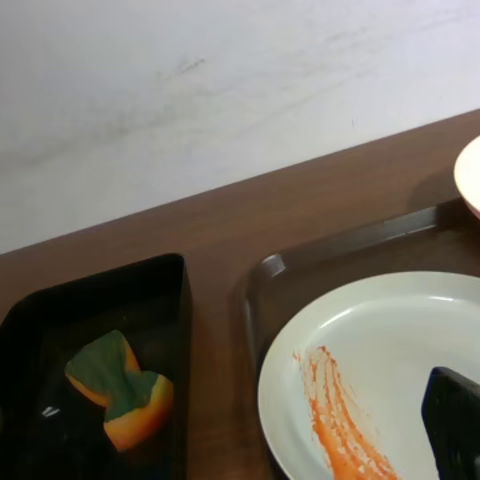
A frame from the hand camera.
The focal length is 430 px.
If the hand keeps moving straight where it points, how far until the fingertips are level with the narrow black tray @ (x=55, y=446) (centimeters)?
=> approx. 14.6 cm
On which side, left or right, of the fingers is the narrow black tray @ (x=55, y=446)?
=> left
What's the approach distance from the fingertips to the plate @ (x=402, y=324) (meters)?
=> approx. 0.177 m
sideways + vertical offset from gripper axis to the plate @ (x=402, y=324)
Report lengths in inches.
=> 5.2 in to the right, 4.5 in down
